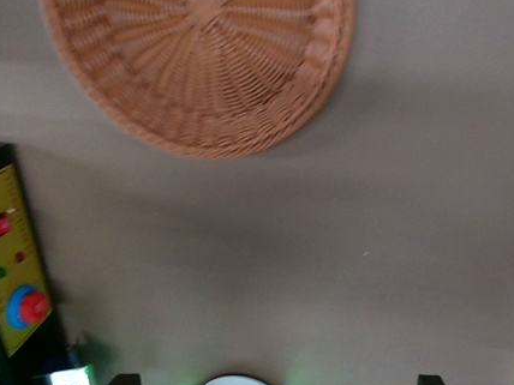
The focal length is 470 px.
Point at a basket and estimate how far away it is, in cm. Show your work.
Location: (193, 35)
Edges: (57, 48), (348, 48)
Apparent span = 348 - 57 = 291 px
Physical span ≈ 28.7 cm
Depth = focal length * physical span / apparent span = 470 * 28.7 / 291 = 46.4 cm
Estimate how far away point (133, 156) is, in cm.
57.0
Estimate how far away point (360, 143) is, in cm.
53.6
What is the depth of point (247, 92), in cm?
50.7
